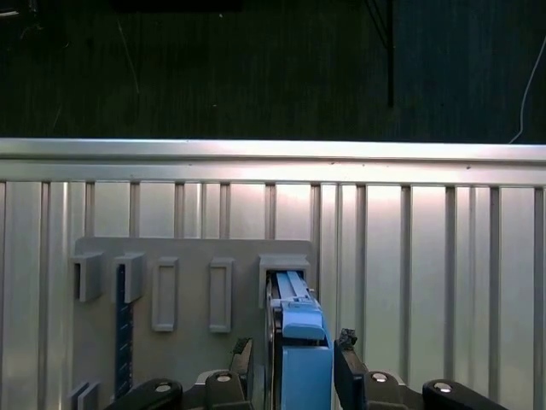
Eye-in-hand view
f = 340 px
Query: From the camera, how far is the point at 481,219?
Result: Roughly 297 mm.
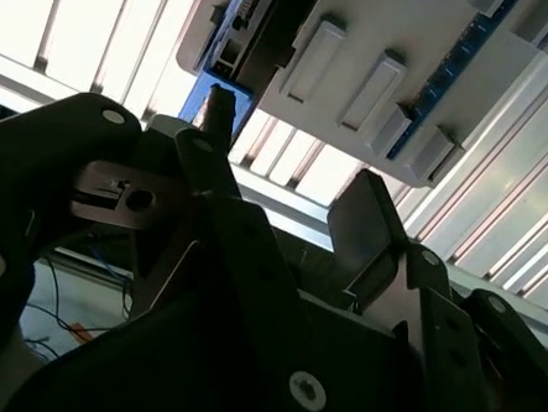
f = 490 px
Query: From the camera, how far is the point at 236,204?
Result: Roughly 93 mm.
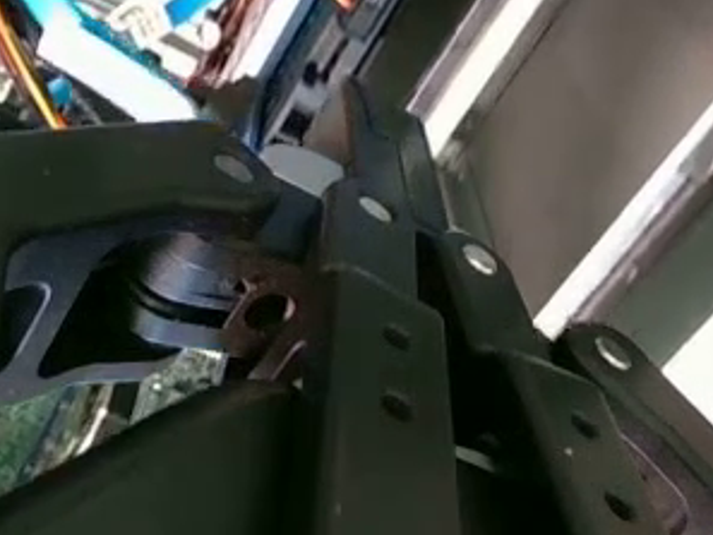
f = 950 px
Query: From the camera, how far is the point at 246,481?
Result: Roughly 79 mm.
